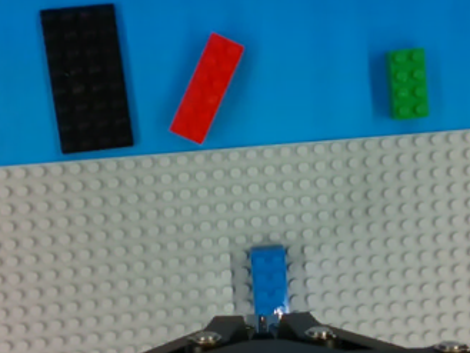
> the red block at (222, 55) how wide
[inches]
roughly 0.6 inches
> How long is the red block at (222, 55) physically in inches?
roughly 1.9 inches
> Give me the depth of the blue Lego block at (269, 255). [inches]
roughly 11.8 inches
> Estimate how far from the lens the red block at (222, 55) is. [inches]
roughly 11.3 inches
